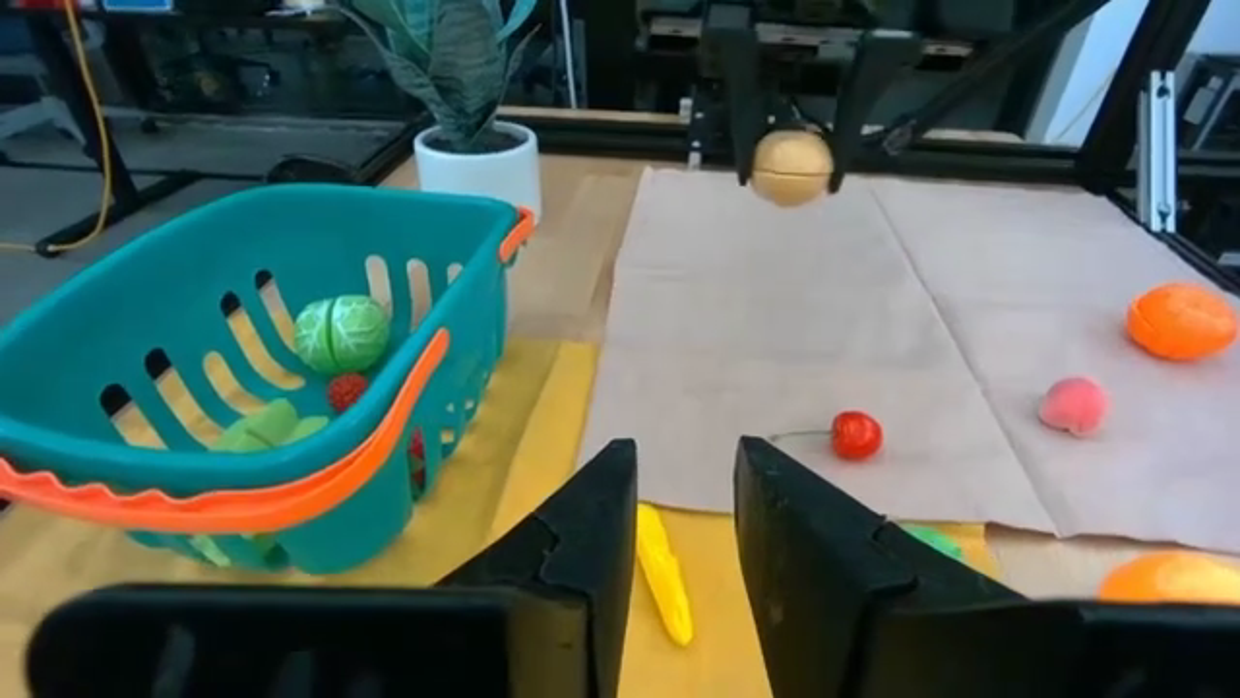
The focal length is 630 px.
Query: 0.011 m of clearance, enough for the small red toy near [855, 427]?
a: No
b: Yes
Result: a
